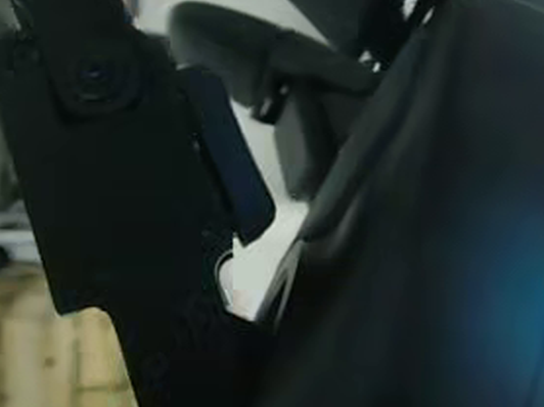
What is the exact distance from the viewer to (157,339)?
0.240 ft

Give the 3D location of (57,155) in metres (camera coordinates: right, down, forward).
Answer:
(-0.028, -0.006, 0.077)

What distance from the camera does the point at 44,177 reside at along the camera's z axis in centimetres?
7.6

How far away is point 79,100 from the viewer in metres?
0.077

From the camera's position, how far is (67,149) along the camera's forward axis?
77 millimetres

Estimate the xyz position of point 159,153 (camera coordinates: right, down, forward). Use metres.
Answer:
(-0.015, -0.007, 0.078)

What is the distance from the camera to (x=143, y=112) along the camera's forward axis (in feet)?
0.258

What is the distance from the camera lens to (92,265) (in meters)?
0.075

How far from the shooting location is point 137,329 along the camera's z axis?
0.073 metres

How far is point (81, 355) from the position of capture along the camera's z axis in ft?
10.567

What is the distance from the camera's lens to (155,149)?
7.8 centimetres

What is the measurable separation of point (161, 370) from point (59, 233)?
0.021 metres

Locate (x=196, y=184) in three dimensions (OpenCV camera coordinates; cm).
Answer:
(-1.0, -0.3, 7.7)
